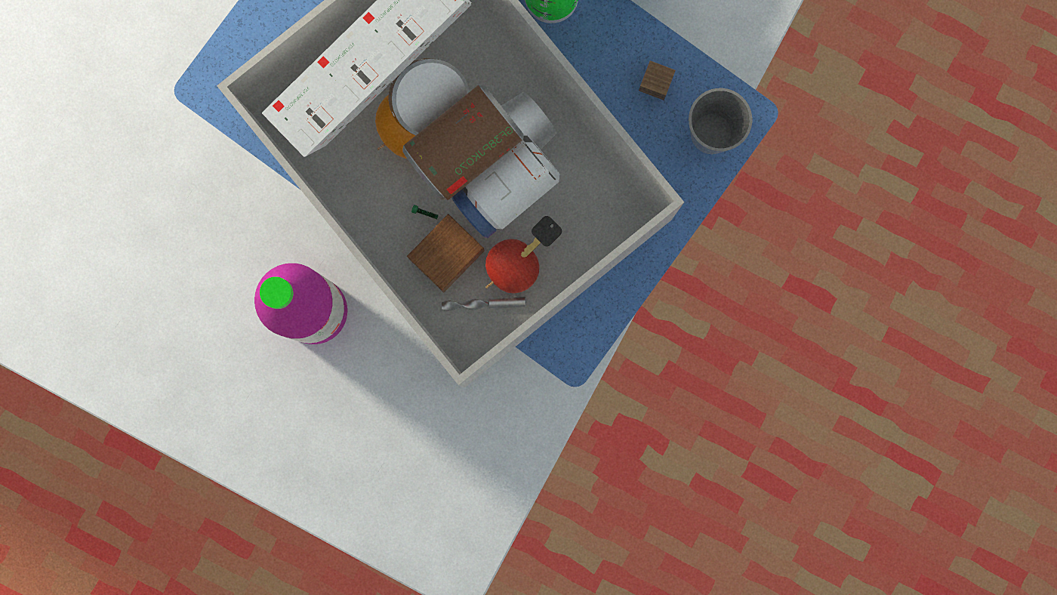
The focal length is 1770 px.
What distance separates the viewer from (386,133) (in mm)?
1939

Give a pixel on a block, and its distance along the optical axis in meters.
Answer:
(657,80), 1.981 meters

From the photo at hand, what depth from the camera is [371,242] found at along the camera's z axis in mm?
1997

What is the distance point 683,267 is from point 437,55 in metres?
0.985

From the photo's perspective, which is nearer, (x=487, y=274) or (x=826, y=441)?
(x=487, y=274)

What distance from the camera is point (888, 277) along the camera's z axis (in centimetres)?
289.9

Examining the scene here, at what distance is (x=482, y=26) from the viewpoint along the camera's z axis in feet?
6.605

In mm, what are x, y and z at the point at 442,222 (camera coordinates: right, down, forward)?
(-95, -83, 1960)

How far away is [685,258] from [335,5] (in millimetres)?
1161

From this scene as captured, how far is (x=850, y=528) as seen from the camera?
2872mm

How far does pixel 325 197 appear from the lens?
6.564 feet

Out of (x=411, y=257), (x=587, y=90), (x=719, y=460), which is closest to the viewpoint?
(x=587, y=90)

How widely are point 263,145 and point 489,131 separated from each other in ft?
1.050

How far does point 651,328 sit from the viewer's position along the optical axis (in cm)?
289.4

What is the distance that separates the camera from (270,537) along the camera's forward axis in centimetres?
287.3

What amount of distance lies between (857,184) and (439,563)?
1229 millimetres

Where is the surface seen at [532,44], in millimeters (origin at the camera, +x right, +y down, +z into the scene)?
(5, -274, 1923)

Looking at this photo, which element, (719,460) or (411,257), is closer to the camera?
(411,257)

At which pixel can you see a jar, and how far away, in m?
(506,188), 1.863 m
